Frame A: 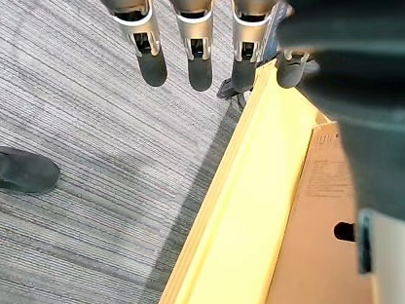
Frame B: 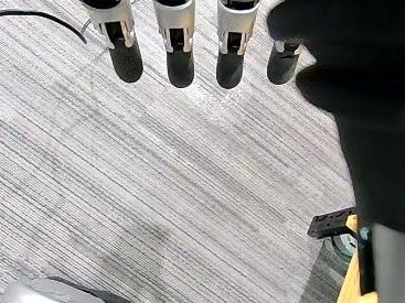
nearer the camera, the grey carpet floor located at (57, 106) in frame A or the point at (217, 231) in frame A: point at (217, 231) in frame A
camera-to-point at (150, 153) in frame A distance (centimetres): 63
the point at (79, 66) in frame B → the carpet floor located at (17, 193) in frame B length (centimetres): 27
